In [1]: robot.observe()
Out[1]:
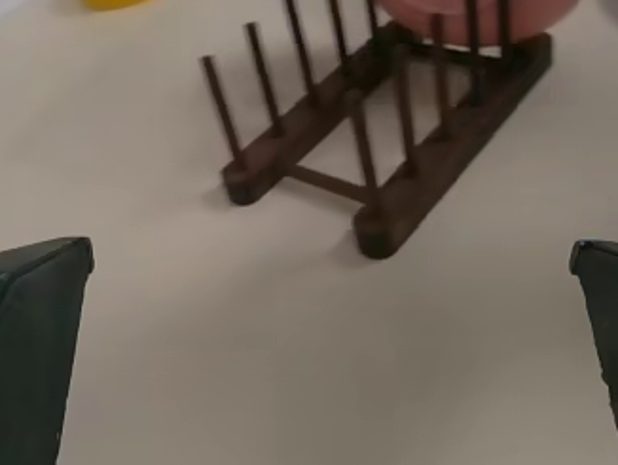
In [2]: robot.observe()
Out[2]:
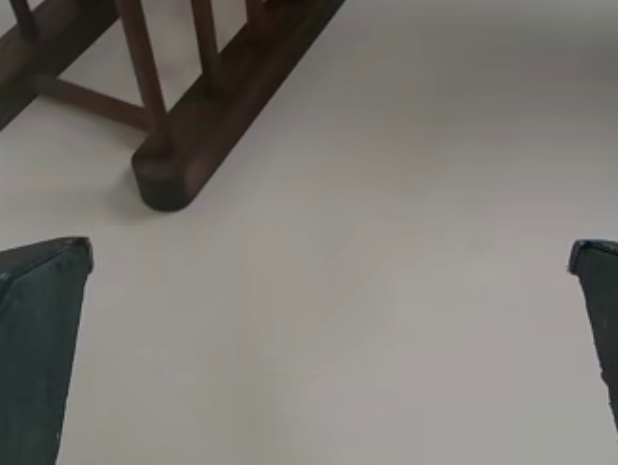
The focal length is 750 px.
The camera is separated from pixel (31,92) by 29.9 centimetres.
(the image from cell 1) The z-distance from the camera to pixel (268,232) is 40.0 centimetres.
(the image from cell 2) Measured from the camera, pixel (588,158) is 28.6 centimetres away.
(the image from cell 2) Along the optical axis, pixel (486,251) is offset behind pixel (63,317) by 17.0 centimetres.
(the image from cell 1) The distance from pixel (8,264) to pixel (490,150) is 36.5 centimetres.
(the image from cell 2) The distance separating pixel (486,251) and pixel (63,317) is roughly 19.3 centimetres.
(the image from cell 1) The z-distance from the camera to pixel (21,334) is 7.6 centimetres.
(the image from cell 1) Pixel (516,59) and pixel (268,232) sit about 18.2 centimetres from each other.
